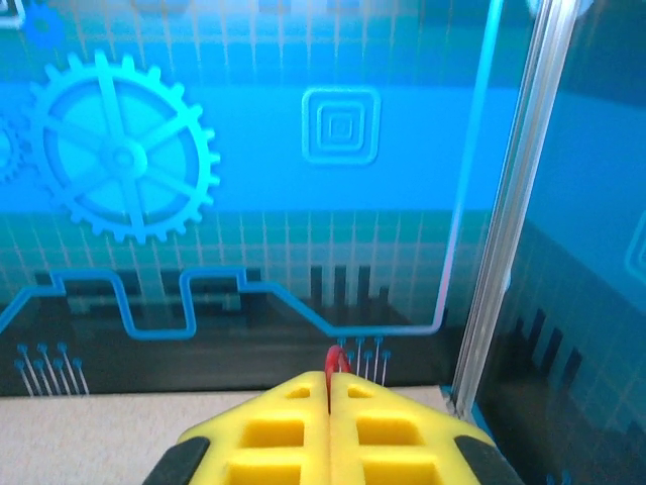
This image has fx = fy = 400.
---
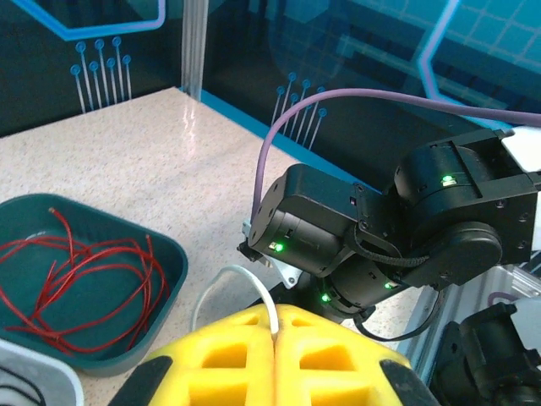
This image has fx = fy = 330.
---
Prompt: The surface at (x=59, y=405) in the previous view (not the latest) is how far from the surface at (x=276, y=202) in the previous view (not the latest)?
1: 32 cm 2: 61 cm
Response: 2

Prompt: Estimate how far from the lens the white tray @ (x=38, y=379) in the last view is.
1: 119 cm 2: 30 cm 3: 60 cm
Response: 2

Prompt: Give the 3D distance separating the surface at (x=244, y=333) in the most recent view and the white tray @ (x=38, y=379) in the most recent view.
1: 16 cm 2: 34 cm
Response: 2

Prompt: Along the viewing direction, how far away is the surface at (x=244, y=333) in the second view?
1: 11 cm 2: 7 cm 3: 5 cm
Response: 2

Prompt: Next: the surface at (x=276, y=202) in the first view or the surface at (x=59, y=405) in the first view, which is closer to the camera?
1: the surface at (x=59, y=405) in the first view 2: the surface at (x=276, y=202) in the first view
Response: 2

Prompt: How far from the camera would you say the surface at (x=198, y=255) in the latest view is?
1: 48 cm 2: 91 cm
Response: 1

